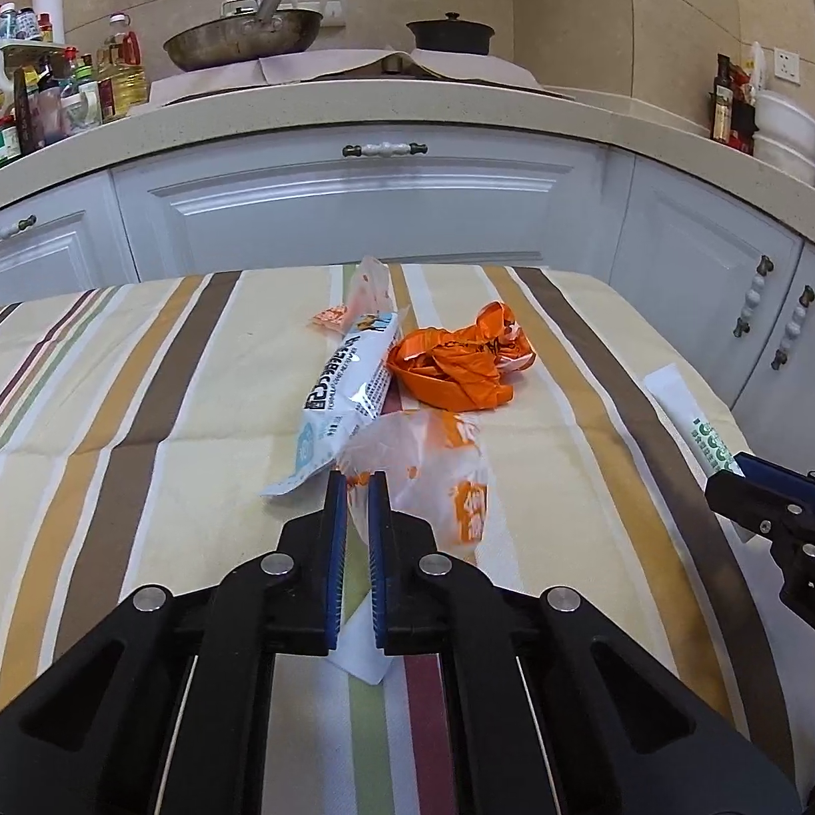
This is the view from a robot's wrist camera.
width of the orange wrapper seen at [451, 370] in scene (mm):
43
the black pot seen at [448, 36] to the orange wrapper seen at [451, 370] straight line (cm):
80
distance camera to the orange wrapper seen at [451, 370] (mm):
205
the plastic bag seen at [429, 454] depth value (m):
0.14
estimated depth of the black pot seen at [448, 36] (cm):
59
